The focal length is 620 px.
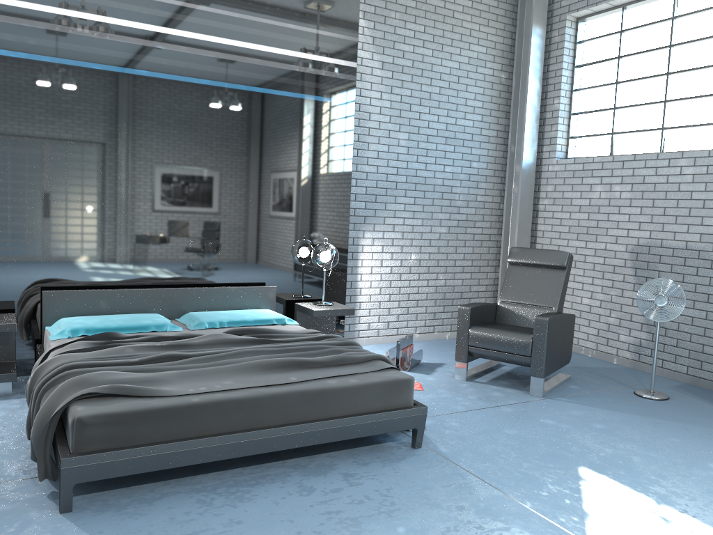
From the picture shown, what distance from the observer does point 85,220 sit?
4.73 m

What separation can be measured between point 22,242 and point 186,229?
1.21m

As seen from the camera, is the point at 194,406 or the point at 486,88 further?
the point at 486,88

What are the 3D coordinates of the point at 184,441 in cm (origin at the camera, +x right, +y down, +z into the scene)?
(-80, 81, 286)

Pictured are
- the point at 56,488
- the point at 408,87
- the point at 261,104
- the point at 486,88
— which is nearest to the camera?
the point at 56,488

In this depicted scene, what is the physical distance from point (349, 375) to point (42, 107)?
303 centimetres

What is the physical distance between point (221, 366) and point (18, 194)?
2295 mm

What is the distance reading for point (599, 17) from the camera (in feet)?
20.9

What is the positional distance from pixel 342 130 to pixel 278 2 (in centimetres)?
122

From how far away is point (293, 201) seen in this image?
556 cm

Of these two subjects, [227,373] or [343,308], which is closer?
[227,373]

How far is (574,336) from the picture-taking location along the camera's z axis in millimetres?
6425

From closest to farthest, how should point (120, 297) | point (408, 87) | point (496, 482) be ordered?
point (496, 482) < point (120, 297) < point (408, 87)

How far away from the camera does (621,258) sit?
19.5 ft

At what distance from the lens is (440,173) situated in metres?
6.52

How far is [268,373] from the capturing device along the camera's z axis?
3424 mm

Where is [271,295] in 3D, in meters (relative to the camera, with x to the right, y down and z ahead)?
(-0.74, 0.24, 5.40)

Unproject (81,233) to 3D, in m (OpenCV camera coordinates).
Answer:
(-2.10, -0.26, 4.72)

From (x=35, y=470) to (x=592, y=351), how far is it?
5.07 meters

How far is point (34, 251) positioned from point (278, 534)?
3.12 meters

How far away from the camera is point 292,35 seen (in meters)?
5.39

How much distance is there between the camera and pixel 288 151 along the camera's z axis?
216 inches

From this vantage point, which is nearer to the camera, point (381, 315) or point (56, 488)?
point (56, 488)
